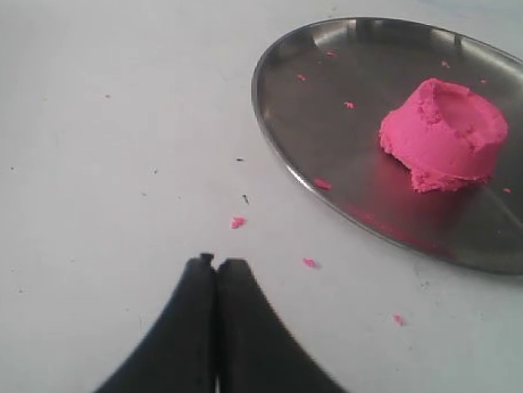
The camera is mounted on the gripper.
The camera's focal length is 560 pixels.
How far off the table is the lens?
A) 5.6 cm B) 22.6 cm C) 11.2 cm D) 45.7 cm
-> B)
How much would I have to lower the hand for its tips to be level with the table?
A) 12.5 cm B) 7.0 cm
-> A)
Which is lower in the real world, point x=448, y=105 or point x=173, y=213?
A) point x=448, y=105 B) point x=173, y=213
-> B)
